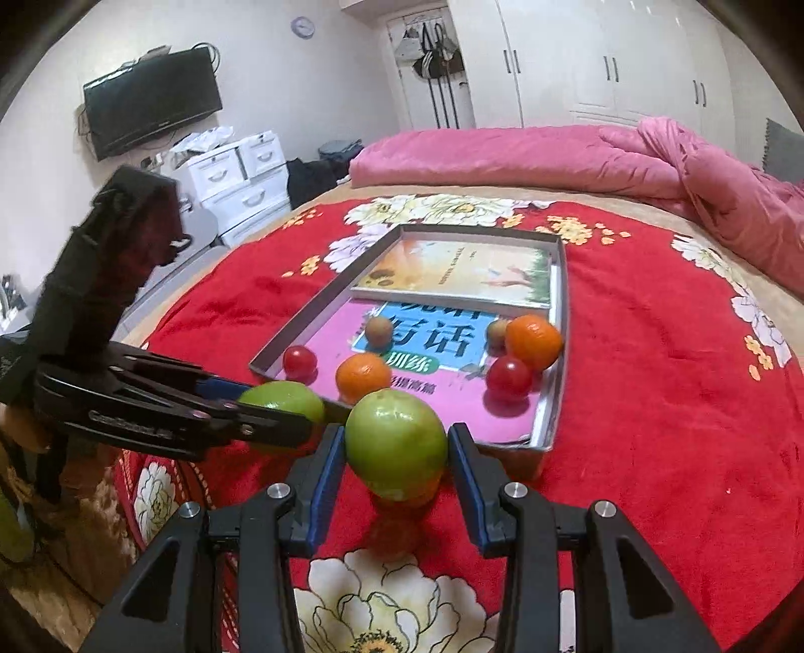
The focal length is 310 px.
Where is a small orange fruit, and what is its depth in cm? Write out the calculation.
Position in the image: (361, 375)
Endpoints: (337, 387), (386, 363)
Apparent size = sqrt((386 - 337)^2 + (387 - 363)^2) = 55 px
Physical size ≈ 3.8 cm
Depth = focal length * physical size / apparent size = 310 * 3.8 / 55 = 21.4 cm
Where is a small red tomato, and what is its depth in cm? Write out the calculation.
Position in the image: (509, 379)
Endpoints: (499, 400), (519, 359)
Apparent size = sqrt((519 - 499)^2 + (400 - 359)^2) = 46 px
Physical size ≈ 2.9 cm
Depth = focal length * physical size / apparent size = 310 * 2.9 / 46 = 19.5 cm
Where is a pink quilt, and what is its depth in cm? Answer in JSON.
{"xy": [557, 161], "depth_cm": 54.5}
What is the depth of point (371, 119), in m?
2.412
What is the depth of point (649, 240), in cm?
30.9
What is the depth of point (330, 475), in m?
0.088
